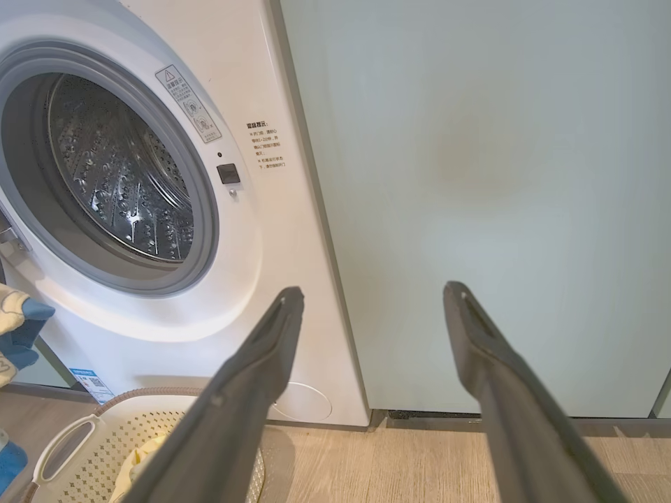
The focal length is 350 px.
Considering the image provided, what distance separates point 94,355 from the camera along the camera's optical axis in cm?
66.0

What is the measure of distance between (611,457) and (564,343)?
0.852 ft

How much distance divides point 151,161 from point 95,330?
328mm

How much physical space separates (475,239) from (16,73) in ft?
1.795

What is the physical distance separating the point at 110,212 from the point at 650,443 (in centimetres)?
92.6

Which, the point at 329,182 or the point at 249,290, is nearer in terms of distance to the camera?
the point at 329,182

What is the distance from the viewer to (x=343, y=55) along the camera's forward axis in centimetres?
30.0

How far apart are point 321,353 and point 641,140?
1.481 feet

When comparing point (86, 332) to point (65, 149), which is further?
point (86, 332)

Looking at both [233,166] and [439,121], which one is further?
[233,166]

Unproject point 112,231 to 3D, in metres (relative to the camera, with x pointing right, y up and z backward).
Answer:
(-0.353, 0.032, -0.578)

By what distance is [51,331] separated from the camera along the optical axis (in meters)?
0.651

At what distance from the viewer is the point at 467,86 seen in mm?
287

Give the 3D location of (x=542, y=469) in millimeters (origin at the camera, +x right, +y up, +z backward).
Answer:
(35, -38, -54)

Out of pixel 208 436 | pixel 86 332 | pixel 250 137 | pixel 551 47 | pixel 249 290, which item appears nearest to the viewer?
pixel 208 436

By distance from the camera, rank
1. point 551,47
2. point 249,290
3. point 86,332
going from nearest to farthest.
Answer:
point 551,47
point 249,290
point 86,332

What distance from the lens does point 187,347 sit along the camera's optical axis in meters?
0.577

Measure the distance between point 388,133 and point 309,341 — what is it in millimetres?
311

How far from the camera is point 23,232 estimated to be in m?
0.550

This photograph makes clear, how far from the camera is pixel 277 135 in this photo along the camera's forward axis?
13.77 inches

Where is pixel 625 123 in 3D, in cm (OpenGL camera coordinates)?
(25.2, 11.3, -26.7)

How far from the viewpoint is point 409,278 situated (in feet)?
1.324

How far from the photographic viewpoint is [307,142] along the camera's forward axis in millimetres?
354
